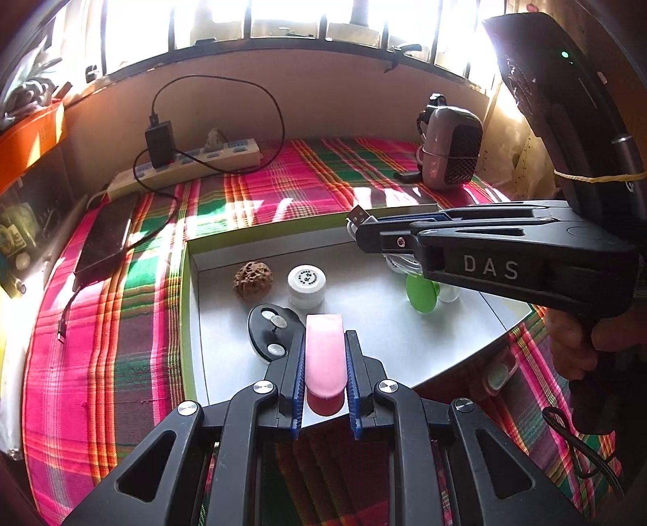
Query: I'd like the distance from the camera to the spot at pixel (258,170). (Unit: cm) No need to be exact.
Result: 33 centimeters
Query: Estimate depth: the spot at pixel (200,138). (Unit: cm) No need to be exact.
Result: 37 centimeters
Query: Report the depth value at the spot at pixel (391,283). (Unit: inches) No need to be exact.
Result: 8 inches
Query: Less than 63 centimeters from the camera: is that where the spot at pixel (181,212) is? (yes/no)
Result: yes
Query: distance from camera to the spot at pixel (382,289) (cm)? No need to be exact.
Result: 20 centimeters
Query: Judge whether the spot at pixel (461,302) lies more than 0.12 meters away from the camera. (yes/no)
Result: yes
